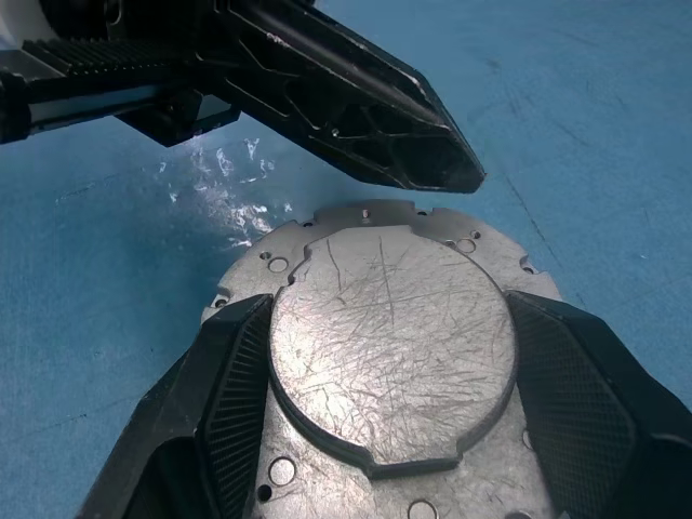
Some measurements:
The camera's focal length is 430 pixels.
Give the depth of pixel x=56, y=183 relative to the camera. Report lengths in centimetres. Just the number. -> 18.8
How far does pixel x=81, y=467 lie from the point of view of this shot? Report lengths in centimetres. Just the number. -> 12.2
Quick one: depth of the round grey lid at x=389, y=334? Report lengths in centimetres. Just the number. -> 9.2
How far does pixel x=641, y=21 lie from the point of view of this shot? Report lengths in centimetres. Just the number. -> 25.8
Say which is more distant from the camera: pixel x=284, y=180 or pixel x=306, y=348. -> pixel x=284, y=180
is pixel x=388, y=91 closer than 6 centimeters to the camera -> no
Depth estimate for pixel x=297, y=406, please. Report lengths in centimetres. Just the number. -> 8.3
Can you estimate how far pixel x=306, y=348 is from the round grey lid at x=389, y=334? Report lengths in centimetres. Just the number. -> 1.8
